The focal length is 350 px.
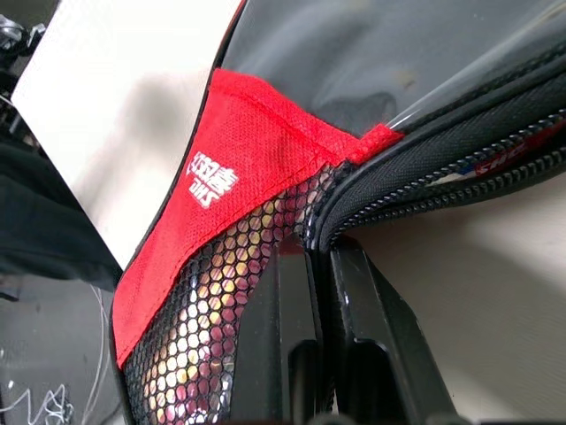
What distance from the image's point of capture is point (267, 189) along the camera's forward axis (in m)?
0.102

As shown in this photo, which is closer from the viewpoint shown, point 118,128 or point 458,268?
point 458,268

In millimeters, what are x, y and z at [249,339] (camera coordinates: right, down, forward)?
(-5, 23, 64)

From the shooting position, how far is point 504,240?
9.5cm

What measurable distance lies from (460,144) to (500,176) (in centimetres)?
1.9

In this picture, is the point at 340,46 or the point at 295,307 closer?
the point at 295,307

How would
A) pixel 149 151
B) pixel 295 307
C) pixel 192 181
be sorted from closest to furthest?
1. pixel 295 307
2. pixel 192 181
3. pixel 149 151

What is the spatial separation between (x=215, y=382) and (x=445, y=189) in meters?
0.077

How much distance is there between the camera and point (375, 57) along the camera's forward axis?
0.104m

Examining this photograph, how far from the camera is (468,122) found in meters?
0.064

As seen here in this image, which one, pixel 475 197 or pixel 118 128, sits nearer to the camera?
pixel 475 197

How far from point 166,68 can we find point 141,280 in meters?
0.177

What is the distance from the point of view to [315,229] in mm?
87

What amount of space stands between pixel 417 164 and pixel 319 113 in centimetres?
4.5

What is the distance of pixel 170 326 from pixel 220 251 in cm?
3.0

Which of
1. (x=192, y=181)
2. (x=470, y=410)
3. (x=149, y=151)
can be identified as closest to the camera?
(x=470, y=410)

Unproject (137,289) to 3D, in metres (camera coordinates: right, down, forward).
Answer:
(-0.054, 0.030, 0.132)

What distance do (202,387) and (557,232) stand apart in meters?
0.103

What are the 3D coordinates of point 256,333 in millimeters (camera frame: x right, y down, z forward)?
(-4, 22, 64)

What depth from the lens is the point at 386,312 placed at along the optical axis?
0.065 meters

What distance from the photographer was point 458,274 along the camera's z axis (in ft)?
0.326

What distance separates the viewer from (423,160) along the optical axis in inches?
2.72

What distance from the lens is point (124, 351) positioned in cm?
12.4
